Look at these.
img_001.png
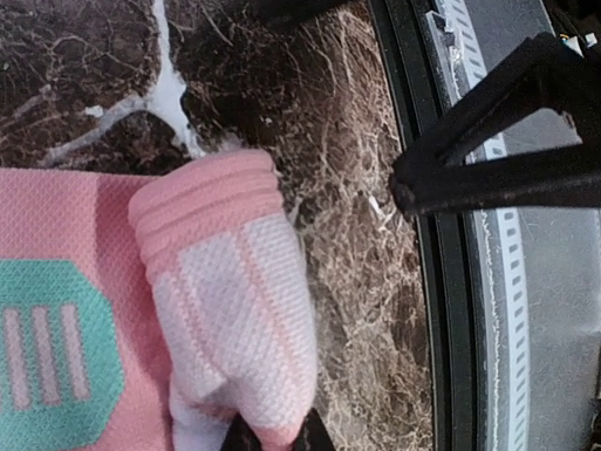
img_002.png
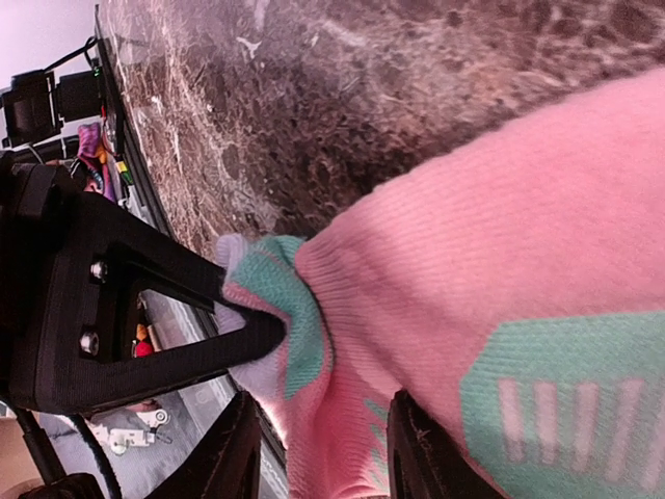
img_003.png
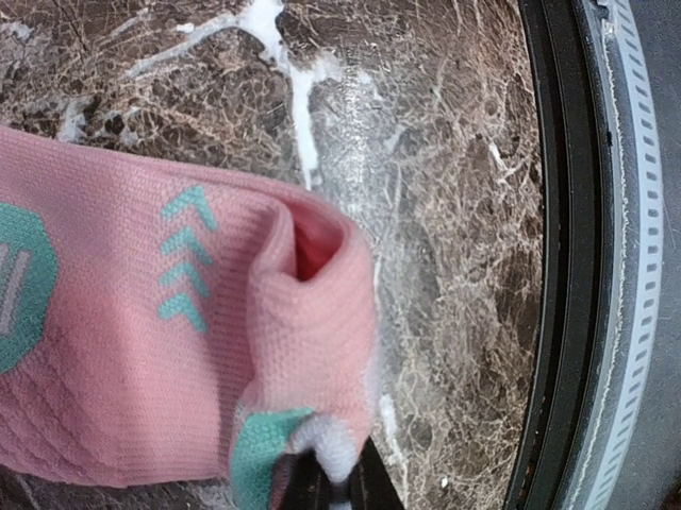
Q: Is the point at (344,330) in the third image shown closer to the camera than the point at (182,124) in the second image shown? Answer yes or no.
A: Yes.
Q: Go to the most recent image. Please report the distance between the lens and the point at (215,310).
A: 8.1 centimetres.
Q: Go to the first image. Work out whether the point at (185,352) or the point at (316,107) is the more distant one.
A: The point at (316,107).
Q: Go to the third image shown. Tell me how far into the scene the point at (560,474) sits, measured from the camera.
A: 15.4 centimetres.
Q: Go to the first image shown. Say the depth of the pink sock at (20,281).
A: 7.1 centimetres.
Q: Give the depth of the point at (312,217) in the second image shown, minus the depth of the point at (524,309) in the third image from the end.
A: -14.1 centimetres.
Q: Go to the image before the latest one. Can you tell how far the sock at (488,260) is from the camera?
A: 6.0 centimetres.
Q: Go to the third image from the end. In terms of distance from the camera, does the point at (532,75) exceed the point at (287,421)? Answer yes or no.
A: Yes.
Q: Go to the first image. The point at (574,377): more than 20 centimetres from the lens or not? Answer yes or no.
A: Yes.
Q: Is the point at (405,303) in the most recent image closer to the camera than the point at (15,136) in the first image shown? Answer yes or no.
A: No.
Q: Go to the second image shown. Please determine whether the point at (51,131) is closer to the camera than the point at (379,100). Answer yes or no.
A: No.
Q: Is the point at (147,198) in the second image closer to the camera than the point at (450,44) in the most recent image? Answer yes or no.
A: No.
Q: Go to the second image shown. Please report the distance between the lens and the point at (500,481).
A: 6.5 centimetres.
